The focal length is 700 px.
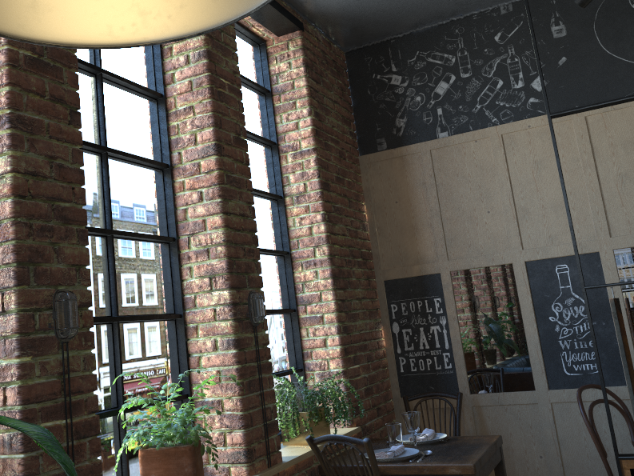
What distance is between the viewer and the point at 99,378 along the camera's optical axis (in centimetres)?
259

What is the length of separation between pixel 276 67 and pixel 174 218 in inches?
64.5

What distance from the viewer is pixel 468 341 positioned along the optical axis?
4.63 m

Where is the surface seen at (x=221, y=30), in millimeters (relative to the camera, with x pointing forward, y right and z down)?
(3334, -463, -1003)

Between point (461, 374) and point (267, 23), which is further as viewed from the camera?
point (461, 374)

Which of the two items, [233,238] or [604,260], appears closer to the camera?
[233,238]

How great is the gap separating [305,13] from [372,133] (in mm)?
1018

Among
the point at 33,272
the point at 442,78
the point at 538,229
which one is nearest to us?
the point at 33,272

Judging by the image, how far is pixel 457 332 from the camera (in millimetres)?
4653

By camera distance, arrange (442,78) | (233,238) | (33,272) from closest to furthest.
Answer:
(33,272) < (233,238) < (442,78)

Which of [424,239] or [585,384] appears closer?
[585,384]

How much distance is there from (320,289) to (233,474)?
144cm

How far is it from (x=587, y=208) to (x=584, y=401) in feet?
3.68

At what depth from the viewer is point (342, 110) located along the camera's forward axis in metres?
4.83

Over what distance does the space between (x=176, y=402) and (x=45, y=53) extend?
1582mm

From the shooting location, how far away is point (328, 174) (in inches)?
172

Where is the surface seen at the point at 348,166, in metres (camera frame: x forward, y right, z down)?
(4.75, 0.21, -0.48)

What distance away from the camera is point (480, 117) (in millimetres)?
4709

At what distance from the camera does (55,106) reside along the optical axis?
2149 millimetres

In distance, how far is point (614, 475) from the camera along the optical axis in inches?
169

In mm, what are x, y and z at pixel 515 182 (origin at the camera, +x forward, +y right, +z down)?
(4585, 1234, -357)

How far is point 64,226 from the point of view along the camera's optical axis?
2.11 metres

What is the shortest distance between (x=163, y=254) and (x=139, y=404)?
28.2 inches
